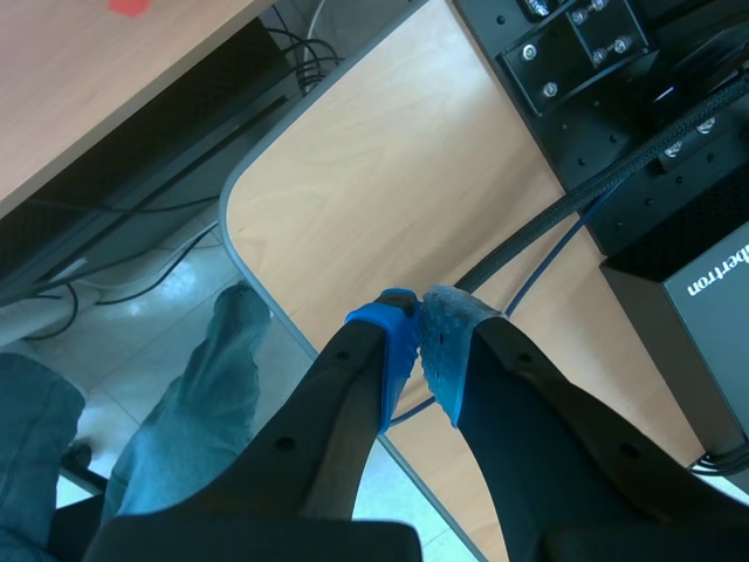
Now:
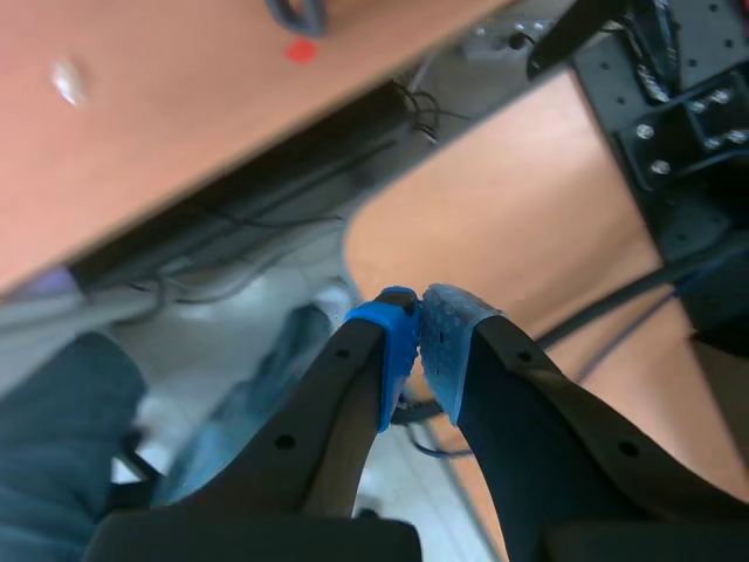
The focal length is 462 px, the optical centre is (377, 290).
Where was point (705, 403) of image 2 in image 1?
[623, 326]
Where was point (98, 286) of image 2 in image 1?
out of view
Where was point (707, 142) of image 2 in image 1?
[592, 56]
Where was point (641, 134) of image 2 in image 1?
[525, 55]
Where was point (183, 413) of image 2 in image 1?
[128, 418]
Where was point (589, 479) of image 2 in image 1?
on the gripper
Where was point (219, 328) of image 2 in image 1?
[149, 323]
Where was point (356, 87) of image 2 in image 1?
[207, 39]
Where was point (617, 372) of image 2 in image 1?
[536, 311]
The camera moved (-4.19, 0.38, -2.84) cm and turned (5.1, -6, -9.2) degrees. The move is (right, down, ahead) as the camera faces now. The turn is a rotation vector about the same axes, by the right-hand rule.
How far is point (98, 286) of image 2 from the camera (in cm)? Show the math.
Same point in image 1: out of view, so can't triangulate
Depth by eye ≈ 56.7 cm
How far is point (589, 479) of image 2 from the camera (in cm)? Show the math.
Same point in image 1: it moves with the camera, so can't triangulate
Depth by eye ≈ 6.6 cm
